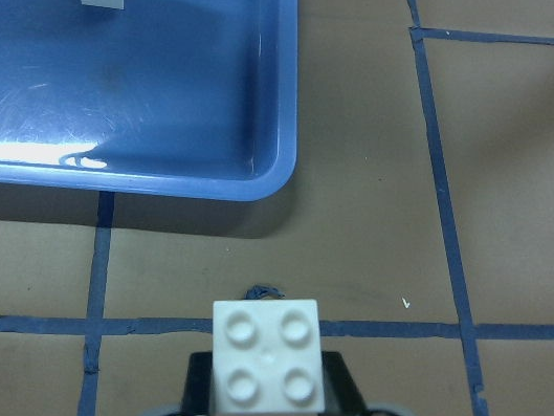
Query: Tell me if the block at pixel (267, 364) is wider than 60 mm.
Result: No
Query: Estimate how far from the lens the block at pixel (267, 364) is.
Result: That's 143 mm.
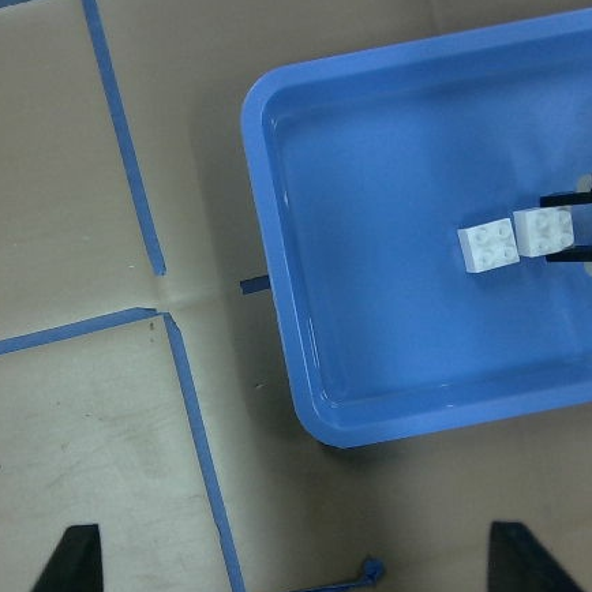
Query: Estimate how far from the lens the block at pixel (489, 248) is.
Result: That's 444 mm.
